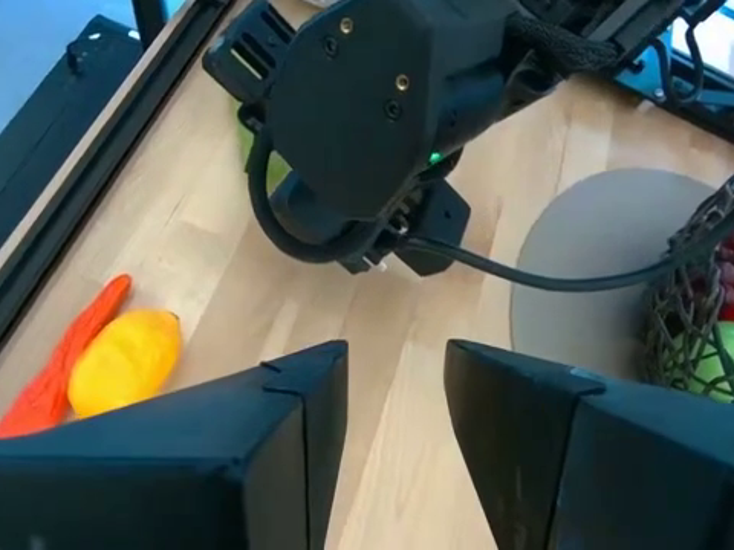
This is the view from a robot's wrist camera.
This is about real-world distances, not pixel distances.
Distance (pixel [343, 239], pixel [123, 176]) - 21.2 centimetres.
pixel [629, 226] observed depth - 47.5 centimetres.
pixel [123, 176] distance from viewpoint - 36.1 centimetres.
